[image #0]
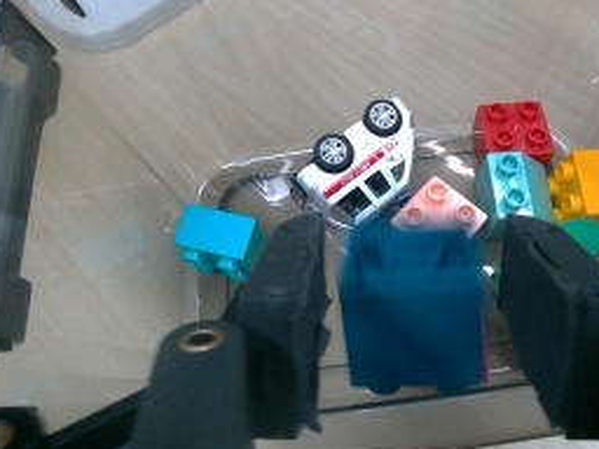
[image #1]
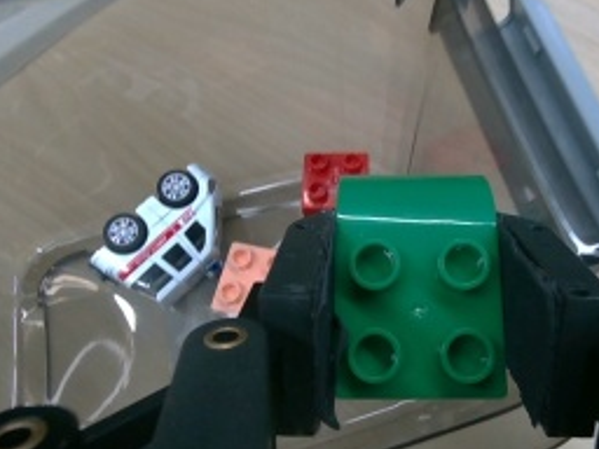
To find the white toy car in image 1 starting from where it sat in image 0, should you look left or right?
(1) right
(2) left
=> 2
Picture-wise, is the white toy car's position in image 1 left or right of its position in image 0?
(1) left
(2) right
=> 1
